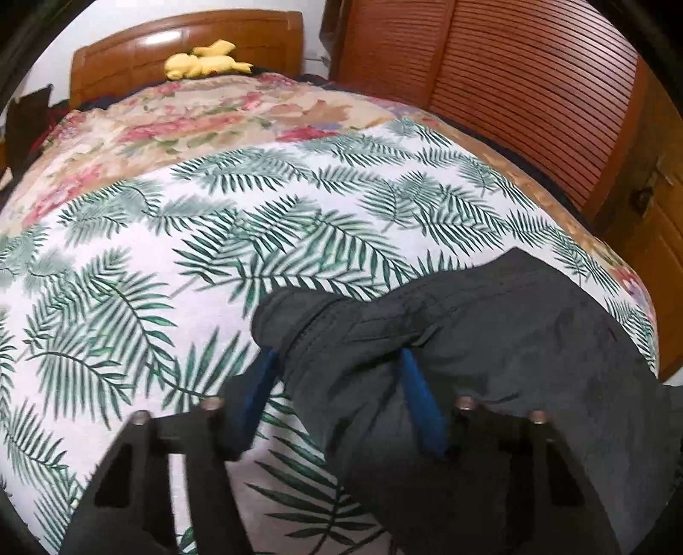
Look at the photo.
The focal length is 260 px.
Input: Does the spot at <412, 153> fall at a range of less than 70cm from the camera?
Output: Yes
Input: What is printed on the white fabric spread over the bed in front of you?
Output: Green palm-like leaves
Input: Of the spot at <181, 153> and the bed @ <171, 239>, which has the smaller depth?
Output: The bed @ <171, 239>
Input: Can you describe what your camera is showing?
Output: A dark garment lies in front of your gripper on a bed with leaf-print and floral covers, with a yellow plush-looking item near the wooden headboard and a brown slatted wooden piece behind.
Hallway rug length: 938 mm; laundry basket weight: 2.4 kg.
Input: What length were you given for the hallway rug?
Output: 938 mm
